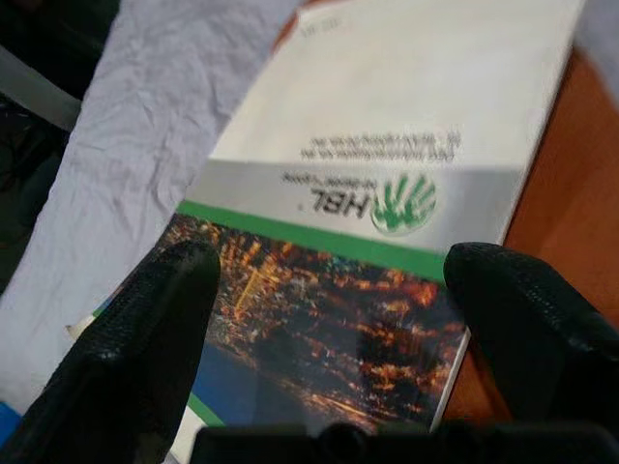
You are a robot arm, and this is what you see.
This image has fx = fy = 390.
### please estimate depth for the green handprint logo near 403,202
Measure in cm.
Approx. 14.2 cm.

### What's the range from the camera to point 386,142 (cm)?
Approx. 16.2 cm.

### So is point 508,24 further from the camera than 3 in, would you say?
Yep.

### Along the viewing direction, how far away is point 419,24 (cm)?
Approx. 18.6 cm.

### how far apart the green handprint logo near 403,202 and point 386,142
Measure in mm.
Approx. 33 mm.

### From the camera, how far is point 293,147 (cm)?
Approx. 20.8 cm.

